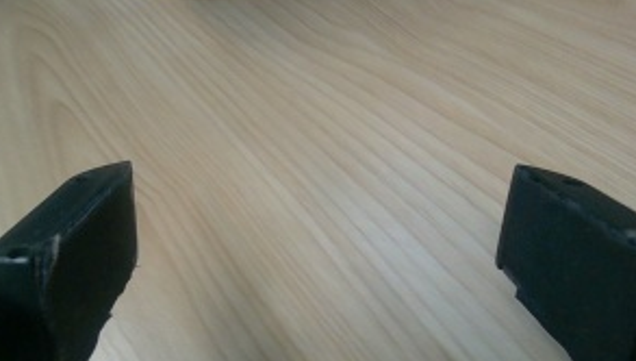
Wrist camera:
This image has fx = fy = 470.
depth reading for the spot at pixel (437, 205): 15.3cm
depth reading for the spot at pixel (209, 292): 13.8cm
depth reading for the spot at pixel (242, 138): 17.9cm
depth reading for the spot at pixel (142, 292): 13.9cm
depth reading for the spot at pixel (515, 101): 18.1cm
depth reading for the spot at pixel (18, 249): 6.1cm
camera range to the spot at pixel (430, 212): 15.2cm
